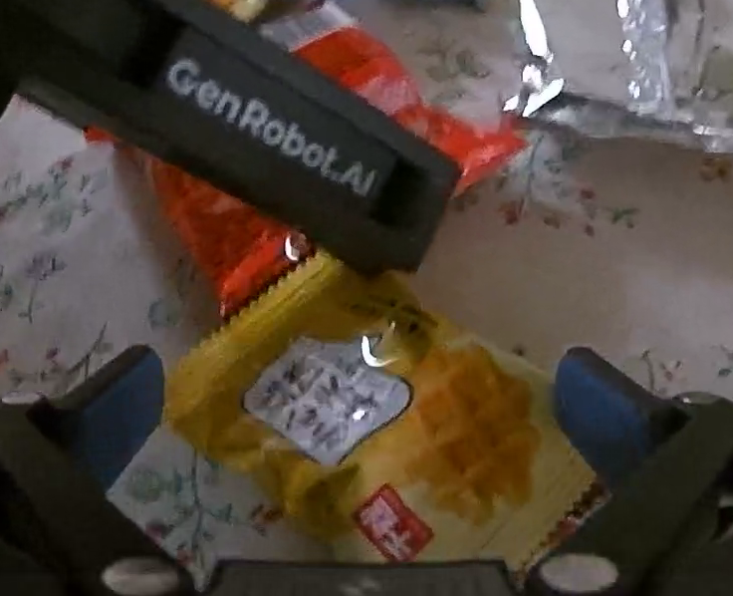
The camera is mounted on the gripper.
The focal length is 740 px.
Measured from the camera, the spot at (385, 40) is 24 centimeters away.
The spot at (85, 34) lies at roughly 9 centimeters from the camera.
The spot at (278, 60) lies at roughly 10 centimeters from the camera.
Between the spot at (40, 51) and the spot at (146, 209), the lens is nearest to the spot at (40, 51).
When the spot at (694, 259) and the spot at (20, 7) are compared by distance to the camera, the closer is the spot at (20, 7).
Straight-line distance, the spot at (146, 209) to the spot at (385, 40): 10 centimeters.
